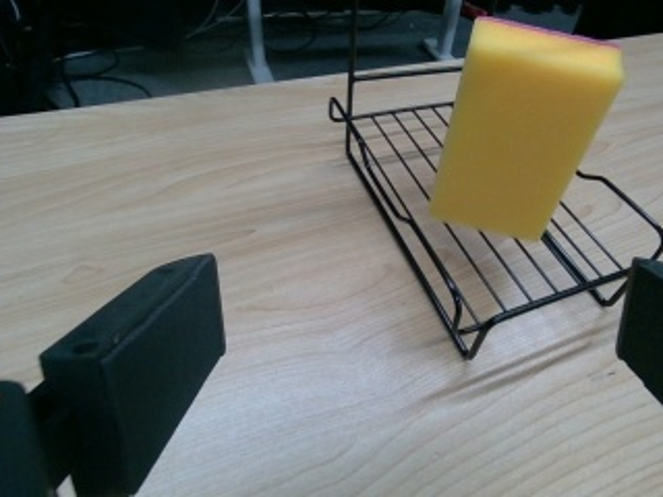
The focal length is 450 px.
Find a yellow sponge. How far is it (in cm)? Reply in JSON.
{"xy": [543, 77], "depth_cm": 19.8}
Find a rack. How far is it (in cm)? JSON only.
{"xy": [492, 276], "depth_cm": 29.9}
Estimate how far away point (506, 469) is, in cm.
22.1
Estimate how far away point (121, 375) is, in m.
0.061
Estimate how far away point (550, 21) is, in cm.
198.0
